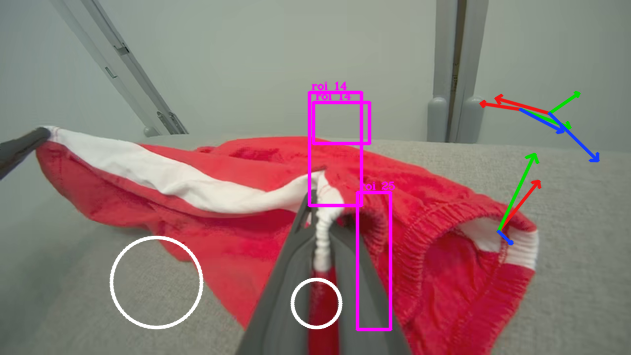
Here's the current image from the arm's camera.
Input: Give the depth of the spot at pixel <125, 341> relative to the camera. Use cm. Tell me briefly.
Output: Maybe 15.8 centimeters.
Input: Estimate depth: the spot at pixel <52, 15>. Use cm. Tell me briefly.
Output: Maybe 61.4 centimeters.
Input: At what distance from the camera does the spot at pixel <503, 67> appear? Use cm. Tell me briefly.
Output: Estimated at 43.3 centimeters.
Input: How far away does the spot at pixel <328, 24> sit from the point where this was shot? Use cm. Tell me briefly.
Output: Its depth is about 51.3 centimeters.
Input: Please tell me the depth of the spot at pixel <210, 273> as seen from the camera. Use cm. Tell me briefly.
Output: About 17.3 centimeters from the camera.
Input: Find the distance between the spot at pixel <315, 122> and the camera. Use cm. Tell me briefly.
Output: Somewhere near 70.2 centimeters.
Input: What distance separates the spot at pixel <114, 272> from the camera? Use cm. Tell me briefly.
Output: It's 20.7 centimeters away.
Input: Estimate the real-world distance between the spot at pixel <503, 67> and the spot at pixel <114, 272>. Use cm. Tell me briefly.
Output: Just about 63.6 centimeters.
